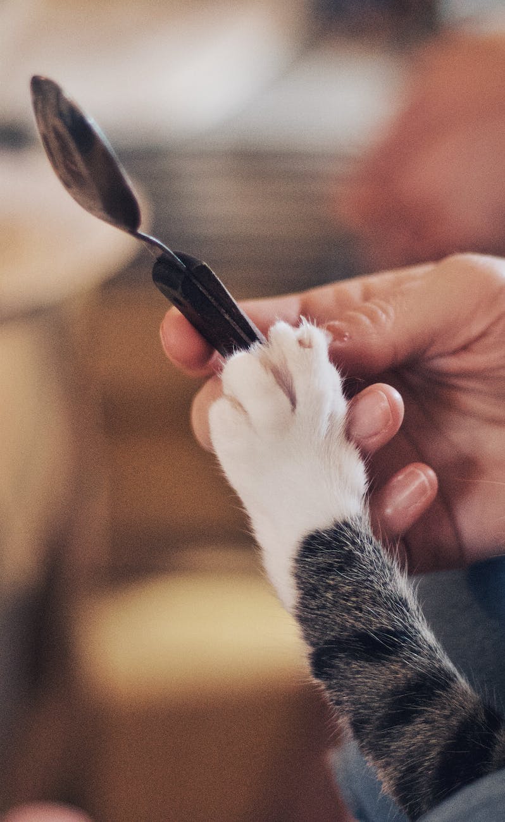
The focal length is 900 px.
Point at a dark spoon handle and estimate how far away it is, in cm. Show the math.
Position in the image: (205, 303)
Edges: (159, 257), (249, 347)
Size in pixels = √((249 − 159)² + (347 − 257)²) = 127 px
True size ≈ 3.1 cm
Depth = focal length × true size / size in pixels = 900 × 3.1 / 127 = 22.0 cm
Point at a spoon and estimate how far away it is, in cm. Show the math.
Position in the image: (124, 213)
Edges: (30, 85), (240, 346)
Size in pixels = √((240 − 30)² + (346 − 85)²) = 335 px
True size ≈ 7.8 cm
Depth = focal length × true size / size in pixels = 900 × 7.8 / 335 = 21.0 cm
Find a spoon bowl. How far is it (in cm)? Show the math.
Position in the image: (84, 158)
Edges: (31, 79), (133, 233)
Size in pixels = √((133 − 31)² + (233 − 79)²) = 185 px
True size ≈ 4.2 cm
Depth = focal length × true size / size in pixels = 900 × 4.2 / 185 = 20.4 cm
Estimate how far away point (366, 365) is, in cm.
27.2
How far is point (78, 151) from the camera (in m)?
0.20
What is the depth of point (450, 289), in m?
0.28
